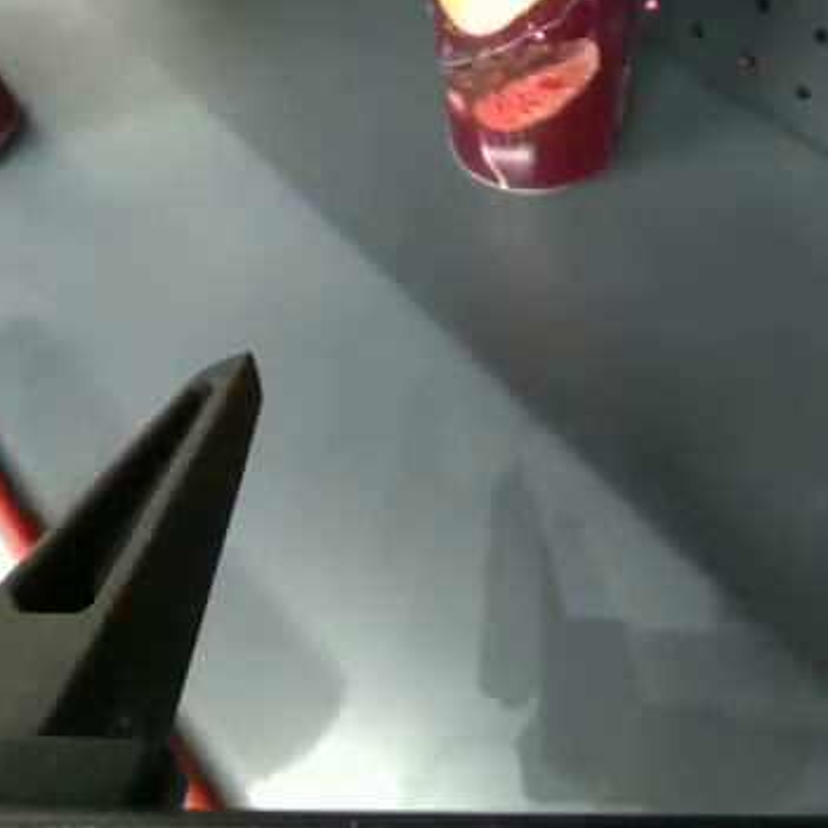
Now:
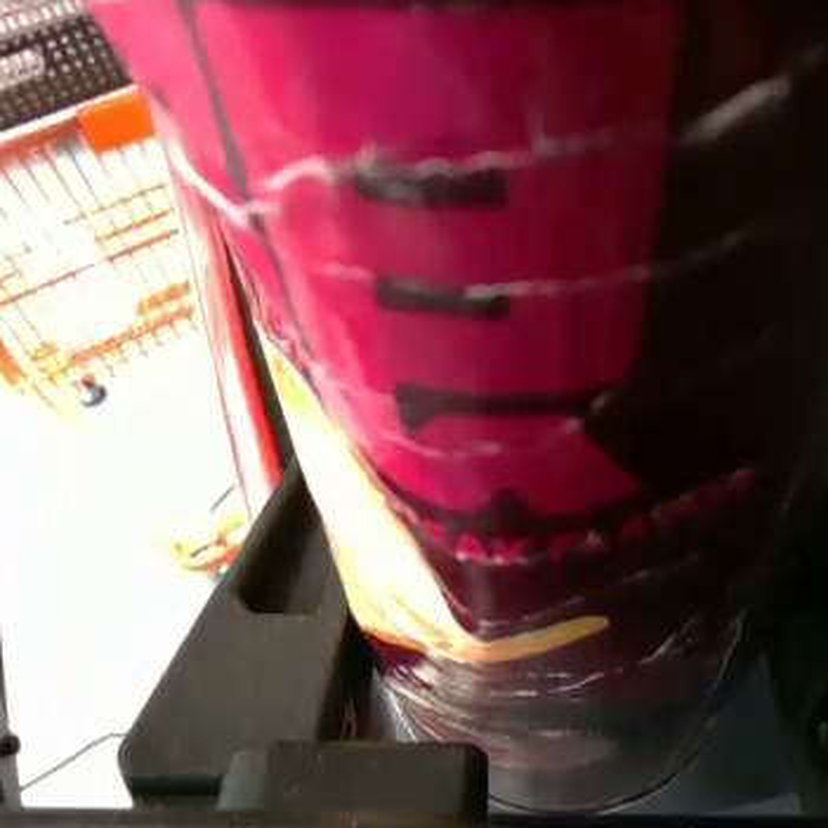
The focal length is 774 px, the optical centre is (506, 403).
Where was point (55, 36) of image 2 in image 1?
out of view
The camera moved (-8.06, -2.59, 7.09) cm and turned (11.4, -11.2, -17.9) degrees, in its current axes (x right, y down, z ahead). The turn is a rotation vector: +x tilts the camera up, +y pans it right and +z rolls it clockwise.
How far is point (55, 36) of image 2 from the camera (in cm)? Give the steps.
Match in image 1: out of view, so can't triangulate
Estimated depth ~ 58.3 cm
